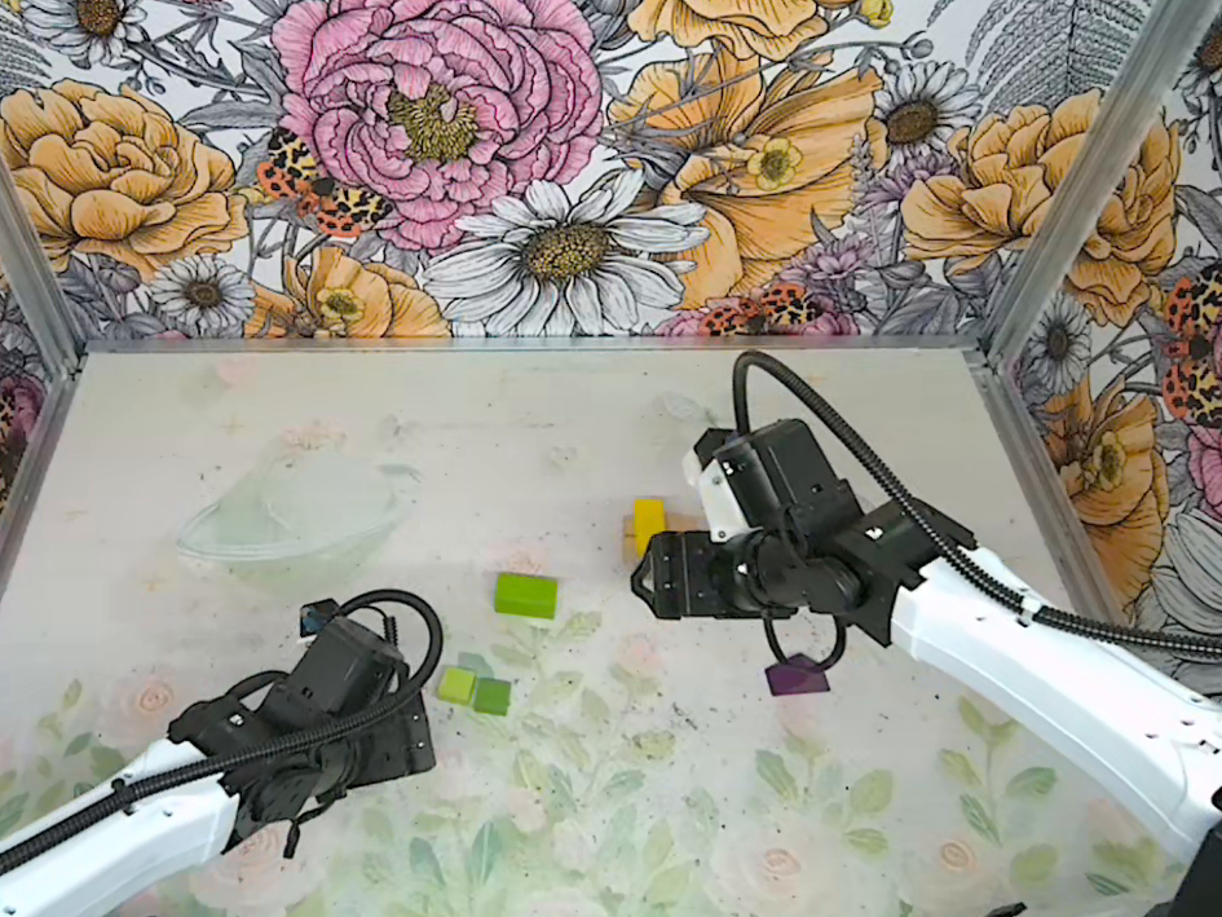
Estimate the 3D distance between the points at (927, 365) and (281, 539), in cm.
82.4
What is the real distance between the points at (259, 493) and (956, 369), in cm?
86.4
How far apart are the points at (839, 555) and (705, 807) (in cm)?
38.3
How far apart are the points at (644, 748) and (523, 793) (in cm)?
12.0
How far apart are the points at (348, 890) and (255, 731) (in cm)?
29.4
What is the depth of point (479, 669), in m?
0.96
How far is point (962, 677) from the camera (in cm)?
55.0
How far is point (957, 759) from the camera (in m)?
0.90
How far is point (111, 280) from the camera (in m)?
1.20
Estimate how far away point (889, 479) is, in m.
0.56
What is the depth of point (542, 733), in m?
0.91
